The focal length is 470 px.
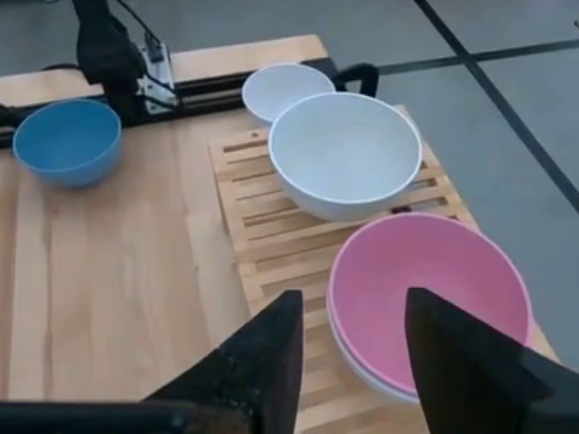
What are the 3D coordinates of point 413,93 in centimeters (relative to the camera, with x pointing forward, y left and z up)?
(218.8, -58.4, 57.7)

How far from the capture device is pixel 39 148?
710mm

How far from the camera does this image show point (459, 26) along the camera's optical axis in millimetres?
2528

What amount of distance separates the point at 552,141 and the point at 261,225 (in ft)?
6.47

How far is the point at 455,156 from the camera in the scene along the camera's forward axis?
1948 mm

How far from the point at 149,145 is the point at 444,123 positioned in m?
1.61

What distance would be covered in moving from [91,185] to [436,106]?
5.826 ft

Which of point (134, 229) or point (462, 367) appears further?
point (134, 229)

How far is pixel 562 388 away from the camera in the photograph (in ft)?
0.19

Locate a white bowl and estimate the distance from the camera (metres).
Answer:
(364,375), 0.321 metres

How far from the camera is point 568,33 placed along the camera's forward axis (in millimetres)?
2503

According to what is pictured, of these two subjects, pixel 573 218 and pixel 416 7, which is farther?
pixel 416 7

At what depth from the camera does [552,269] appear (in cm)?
162.3

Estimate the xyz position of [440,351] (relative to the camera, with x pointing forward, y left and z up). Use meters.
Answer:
(0.082, -0.027, -0.024)

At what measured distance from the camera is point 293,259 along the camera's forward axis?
0.46 metres

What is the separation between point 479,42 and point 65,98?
224.5 centimetres

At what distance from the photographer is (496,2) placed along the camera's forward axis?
268.0 centimetres

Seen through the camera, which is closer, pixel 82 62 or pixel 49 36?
pixel 82 62
